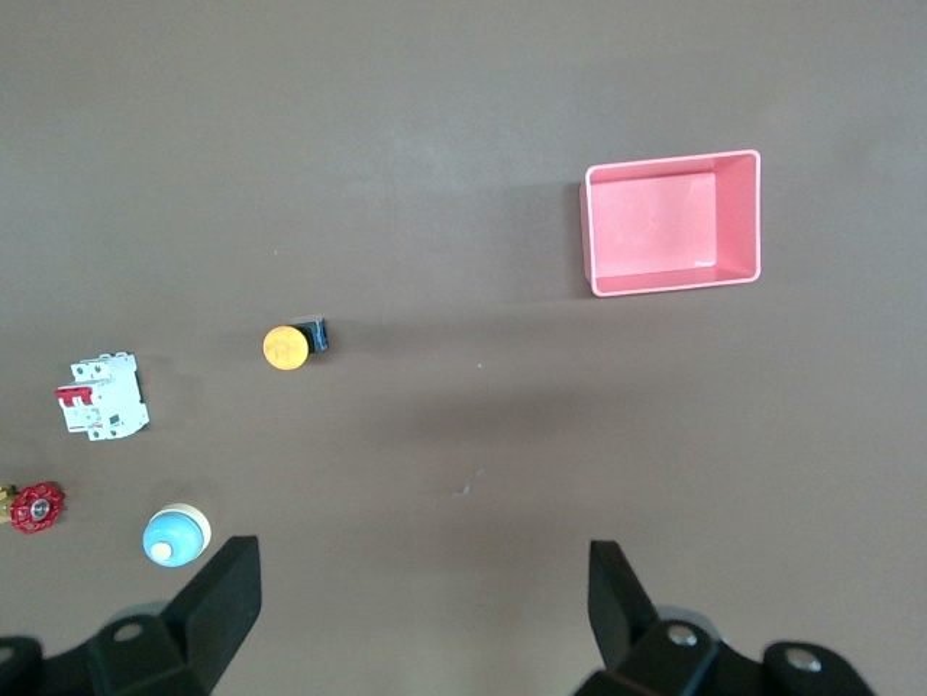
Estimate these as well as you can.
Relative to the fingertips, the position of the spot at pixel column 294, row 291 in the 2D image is higher.
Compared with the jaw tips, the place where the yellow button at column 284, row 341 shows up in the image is higher.
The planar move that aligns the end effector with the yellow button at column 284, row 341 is 0.144 meters left and 0.030 meters up.
